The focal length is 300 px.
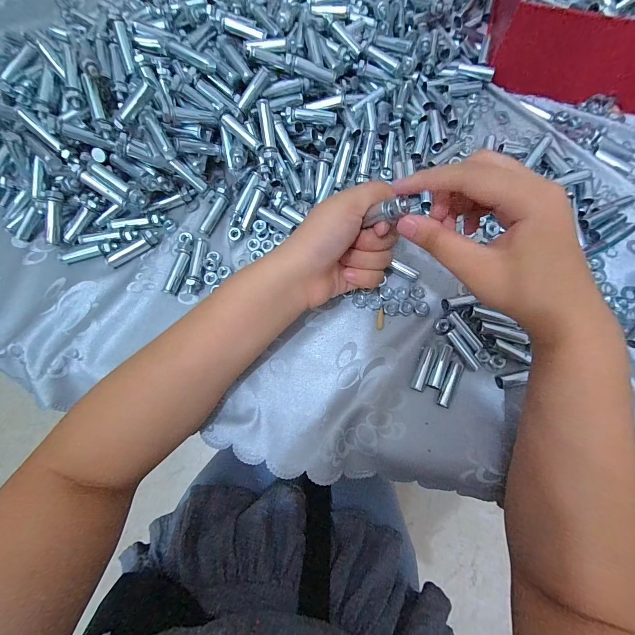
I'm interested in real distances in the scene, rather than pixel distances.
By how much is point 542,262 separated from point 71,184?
0.38 meters

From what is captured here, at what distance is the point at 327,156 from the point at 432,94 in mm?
153

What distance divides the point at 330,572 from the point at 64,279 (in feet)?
1.36

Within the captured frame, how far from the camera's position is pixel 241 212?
294 millimetres

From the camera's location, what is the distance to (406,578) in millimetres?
356

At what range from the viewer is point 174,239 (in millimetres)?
295

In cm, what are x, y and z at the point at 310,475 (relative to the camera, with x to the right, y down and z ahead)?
(-0.6, 12.6, 24.0)

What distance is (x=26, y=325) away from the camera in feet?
0.89

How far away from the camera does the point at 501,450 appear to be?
24.8 centimetres

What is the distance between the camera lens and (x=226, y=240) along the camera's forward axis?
29.6 cm

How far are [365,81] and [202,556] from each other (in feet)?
1.85

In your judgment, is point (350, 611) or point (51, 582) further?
point (350, 611)

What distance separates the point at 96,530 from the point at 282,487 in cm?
25.1

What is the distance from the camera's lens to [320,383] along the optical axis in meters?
0.26

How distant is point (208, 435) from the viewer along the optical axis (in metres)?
0.27

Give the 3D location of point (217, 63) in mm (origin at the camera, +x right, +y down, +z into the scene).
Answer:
(-92, -233, 275)

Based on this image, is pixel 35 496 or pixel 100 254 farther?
pixel 100 254

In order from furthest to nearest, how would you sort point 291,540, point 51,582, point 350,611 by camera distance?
1. point 291,540
2. point 350,611
3. point 51,582

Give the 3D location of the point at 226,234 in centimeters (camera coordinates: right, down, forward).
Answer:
(-9.0, -8.2, 29.7)

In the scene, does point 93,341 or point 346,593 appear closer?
point 93,341

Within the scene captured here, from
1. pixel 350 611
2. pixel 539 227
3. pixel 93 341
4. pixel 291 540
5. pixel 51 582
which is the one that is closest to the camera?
pixel 539 227

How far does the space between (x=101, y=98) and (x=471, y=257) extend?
0.34 meters

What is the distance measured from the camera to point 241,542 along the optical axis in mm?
345
